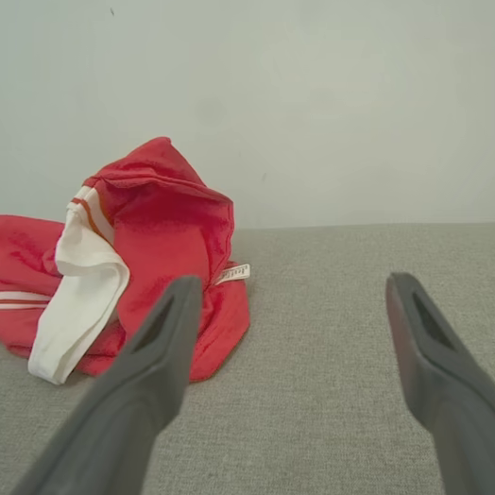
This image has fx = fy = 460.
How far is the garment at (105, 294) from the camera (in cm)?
30.1
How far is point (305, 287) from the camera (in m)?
0.355
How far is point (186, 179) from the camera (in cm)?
32.5
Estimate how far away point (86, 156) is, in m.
0.704
